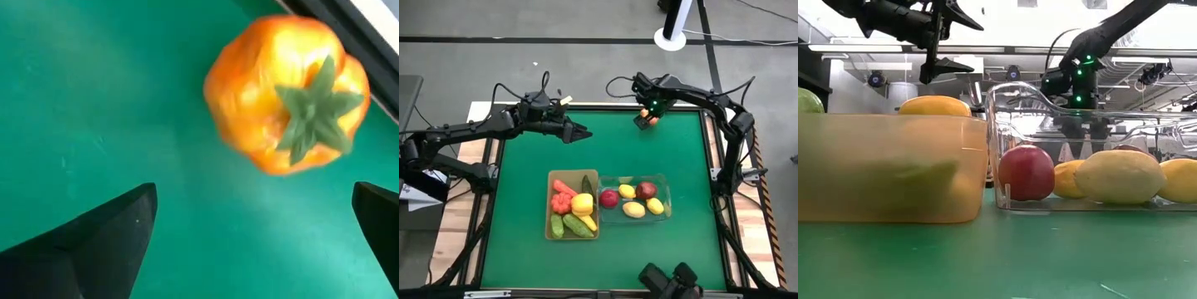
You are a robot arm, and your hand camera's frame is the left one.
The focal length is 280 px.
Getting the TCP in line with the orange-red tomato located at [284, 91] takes 0.010 m right and 0.037 m up.
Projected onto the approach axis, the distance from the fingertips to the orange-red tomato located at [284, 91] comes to 0.022 m.
